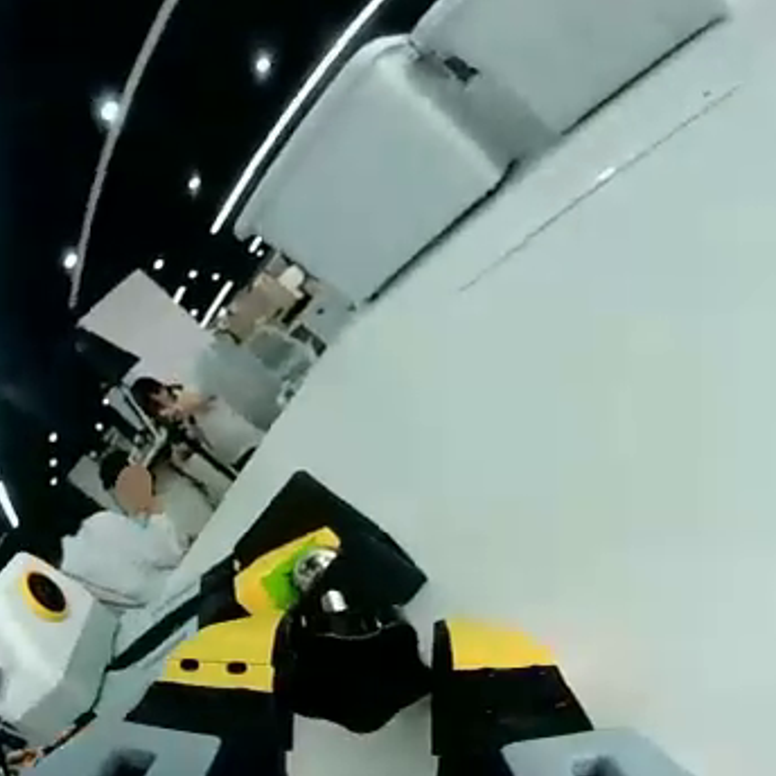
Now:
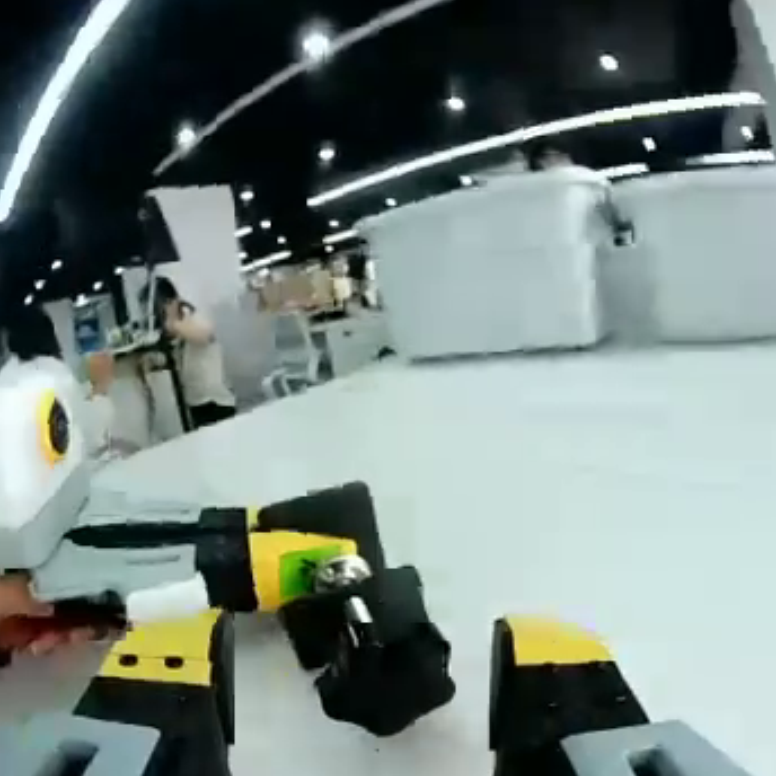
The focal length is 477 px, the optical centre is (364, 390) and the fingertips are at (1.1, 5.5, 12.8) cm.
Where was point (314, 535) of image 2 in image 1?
[289, 543]
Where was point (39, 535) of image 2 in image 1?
[80, 681]
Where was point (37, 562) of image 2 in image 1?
[91, 703]
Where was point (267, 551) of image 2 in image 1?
[250, 583]
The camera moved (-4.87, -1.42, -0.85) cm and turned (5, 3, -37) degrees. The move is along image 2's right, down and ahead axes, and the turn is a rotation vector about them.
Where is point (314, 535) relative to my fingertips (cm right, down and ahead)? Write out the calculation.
Match in image 1: (289, 543)
Lens distortion: small
With the camera's turn undone = (289, 543) rotated by (-5, -3, 37) degrees = (169, 502)
Shift in x = 169 - 314 = -145 px
Pixels from centre = 169 - 364 = -195 px
Depth = (focal length × move right - pixels from centre × move ahead) / shift = (477 × (-4.87) - (-195) × (-0.85)) / (-145) = (-2322.99 - 165.75) / (-145) = -2488.74 / (-145) = 17.2 cm
Right of the camera ≈ -1.9 cm
Down from the camera ≈ 5.5 cm
From the fingertips = (right, down, depth) - fingertips = (-1.9, 5.5, 17.2) - (1.1, 5.5, 12.8) = (-3.0, 0.0, 4.4) cm
Would the fingertips close on that exact spot? no
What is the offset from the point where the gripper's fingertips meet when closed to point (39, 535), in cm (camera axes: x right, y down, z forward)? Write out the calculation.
Match in image 1: (80, 681)
Lens distortion: too large to triangulate
Depth ≈ 14.6 cm
Right of the camera ≈ -12.6 cm
Down from the camera ≈ 5.6 cm
From the fingertips = (right, down, depth) - fingertips = (-12.6, 5.6, 14.6) - (1.1, 5.5, 12.8) = (-13.7, 0.1, 1.8) cm
Would the fingertips close on that exact spot? no
